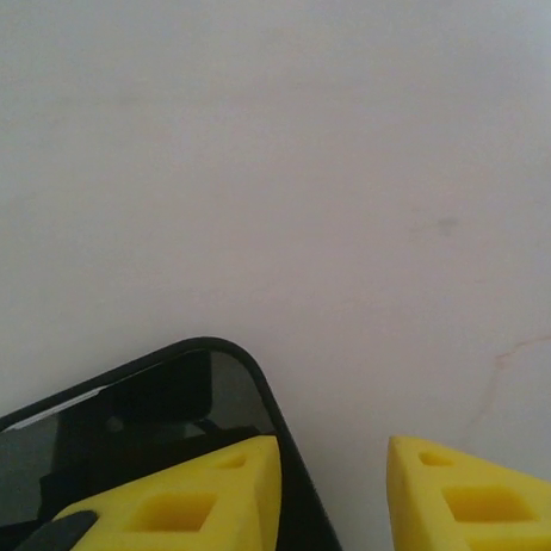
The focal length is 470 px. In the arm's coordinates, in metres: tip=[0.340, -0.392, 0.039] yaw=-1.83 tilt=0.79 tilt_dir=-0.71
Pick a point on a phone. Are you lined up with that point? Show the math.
Phone: pixel (193, 398)
Where the gripper would land if lowered straight down: (304, 452)
Offset right in the image ≈ -0.025 m
Offset up in the image ≈ 0.012 m
Image right, in the arm's axes = (cos(yaw), sin(yaw)) = (cos(-1.83), sin(-1.83)) = (-0.256, -0.967)
Image up, in the arm's axes = (-sin(yaw), cos(yaw)) = (0.967, -0.256)
Move = offset right × image right + offset up × image up = -0.025 × (-0.256, -0.967) + 0.012 × (0.967, -0.256) = (0.018, 0.021) m
Goal = tip + move = (0.340, -0.392) + (0.018, 0.021) = (0.358, -0.371) m
Length of the move = √(0.018² + 0.021²) = 0.028 m
Lined up (within 0.02 m)? 0.028 ≥ 0.02, so no
